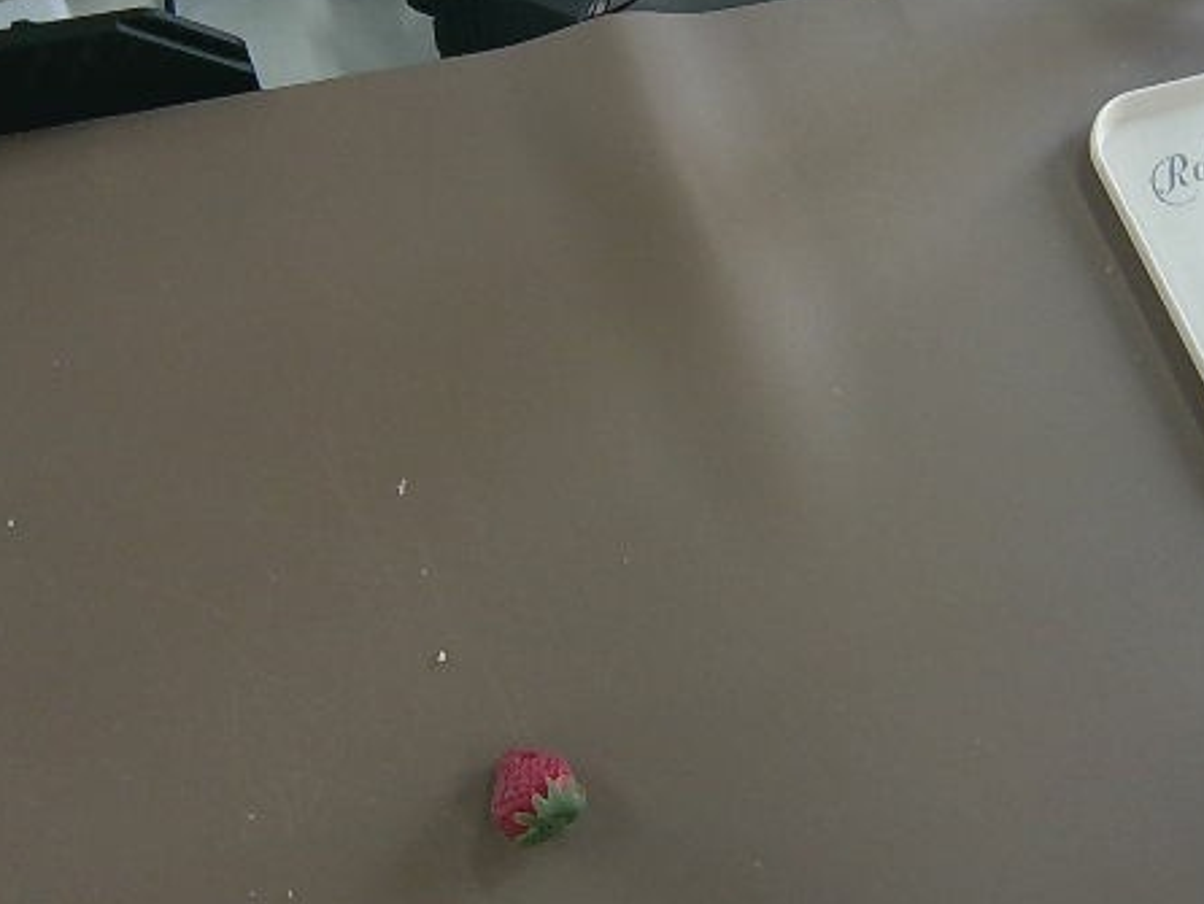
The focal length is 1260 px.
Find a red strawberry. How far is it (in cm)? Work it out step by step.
Location: (538, 797)
Edge pixels: (492, 797), (584, 797)
Size in the image = 584 - 492 = 92 px
Real size ≈ 3.3 cm
Depth = focal length · real size / size in the image = 1260 · 3.3 / 92 = 45.2 cm
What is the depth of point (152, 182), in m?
0.553
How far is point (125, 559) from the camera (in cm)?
48.9
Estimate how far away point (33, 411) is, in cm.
50.6
